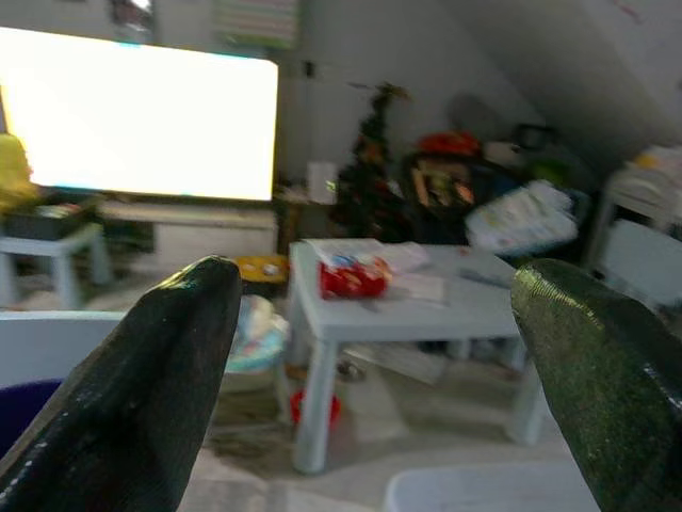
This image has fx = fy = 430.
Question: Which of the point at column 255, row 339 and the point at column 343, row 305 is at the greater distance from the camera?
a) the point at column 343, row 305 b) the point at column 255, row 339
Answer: b

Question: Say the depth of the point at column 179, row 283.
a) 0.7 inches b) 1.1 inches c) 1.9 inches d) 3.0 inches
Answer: d

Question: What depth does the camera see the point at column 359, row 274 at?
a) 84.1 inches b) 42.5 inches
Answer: b

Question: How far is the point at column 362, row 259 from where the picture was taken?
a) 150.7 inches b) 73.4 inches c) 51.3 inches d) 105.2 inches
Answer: c

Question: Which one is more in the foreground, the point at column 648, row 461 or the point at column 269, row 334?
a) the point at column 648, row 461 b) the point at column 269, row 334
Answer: a

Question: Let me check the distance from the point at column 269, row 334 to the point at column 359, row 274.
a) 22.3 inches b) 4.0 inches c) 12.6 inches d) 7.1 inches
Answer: c

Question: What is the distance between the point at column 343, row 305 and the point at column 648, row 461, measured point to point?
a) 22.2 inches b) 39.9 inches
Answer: b

